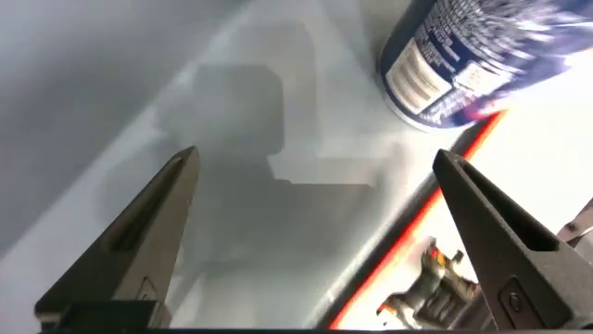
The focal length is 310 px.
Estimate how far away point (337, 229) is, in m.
0.160
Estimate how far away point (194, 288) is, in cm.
15.6
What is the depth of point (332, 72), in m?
0.172
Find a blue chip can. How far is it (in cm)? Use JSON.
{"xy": [472, 60], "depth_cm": 10.0}
